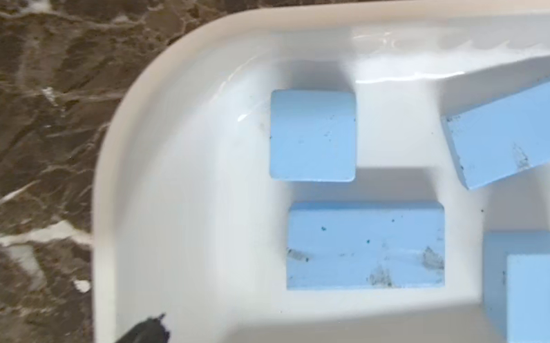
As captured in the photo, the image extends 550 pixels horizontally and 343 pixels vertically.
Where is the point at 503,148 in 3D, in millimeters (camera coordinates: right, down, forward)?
(88, -7, 166)

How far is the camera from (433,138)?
18.4 centimetres

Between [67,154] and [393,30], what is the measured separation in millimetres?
143

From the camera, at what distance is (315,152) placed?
0.165 meters

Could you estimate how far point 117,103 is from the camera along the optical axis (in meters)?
0.209

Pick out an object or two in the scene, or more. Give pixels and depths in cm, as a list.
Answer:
- white tray (457, 6): 11.7 cm

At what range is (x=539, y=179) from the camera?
17.8cm

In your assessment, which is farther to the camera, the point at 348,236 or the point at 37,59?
the point at 37,59

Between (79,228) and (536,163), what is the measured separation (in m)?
0.183

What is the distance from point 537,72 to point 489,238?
0.221 ft

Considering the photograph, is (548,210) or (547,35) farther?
(548,210)

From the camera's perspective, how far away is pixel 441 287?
17.7 centimetres

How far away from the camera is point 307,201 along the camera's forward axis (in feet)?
0.646

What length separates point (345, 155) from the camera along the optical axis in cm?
16.4

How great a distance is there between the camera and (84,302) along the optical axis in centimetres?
22.1

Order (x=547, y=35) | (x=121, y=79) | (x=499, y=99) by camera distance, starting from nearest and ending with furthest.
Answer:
(x=547, y=35) → (x=499, y=99) → (x=121, y=79)

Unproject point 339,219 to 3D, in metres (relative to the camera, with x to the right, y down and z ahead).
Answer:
(0.026, 0.017, 0.181)

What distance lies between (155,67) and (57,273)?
115 mm
